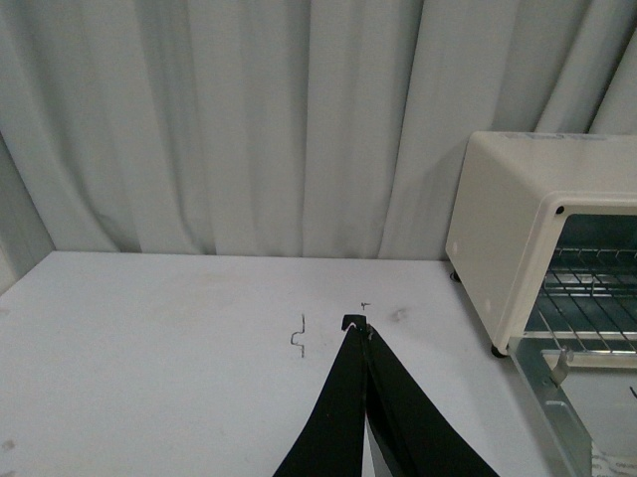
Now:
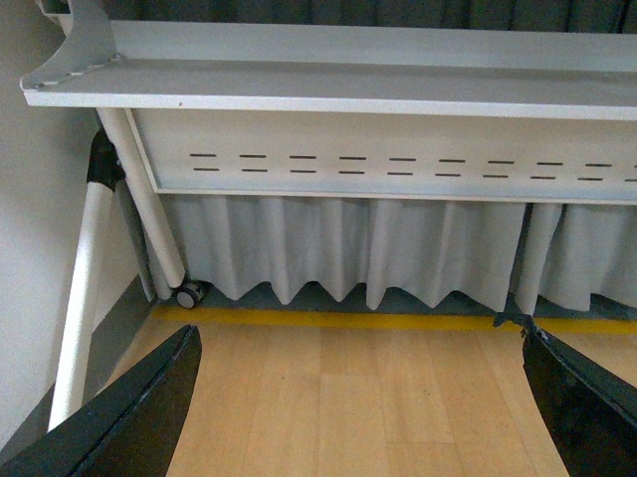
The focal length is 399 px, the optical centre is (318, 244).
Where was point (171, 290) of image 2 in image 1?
hidden
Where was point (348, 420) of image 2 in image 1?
hidden
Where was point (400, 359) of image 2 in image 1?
hidden
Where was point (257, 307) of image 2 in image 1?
hidden
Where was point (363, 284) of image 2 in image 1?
hidden
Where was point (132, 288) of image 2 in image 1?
hidden
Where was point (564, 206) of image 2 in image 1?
hidden
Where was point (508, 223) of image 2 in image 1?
hidden
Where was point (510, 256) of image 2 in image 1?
hidden
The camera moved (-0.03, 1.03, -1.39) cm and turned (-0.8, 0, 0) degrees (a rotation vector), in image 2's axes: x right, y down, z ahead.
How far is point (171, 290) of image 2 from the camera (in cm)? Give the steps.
Same point in image 1: hidden, so can't triangulate
Depth by eye ≈ 92.6 cm
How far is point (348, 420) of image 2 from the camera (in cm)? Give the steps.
Same point in image 1: hidden, so can't triangulate
Depth by eye ≈ 71.1 cm
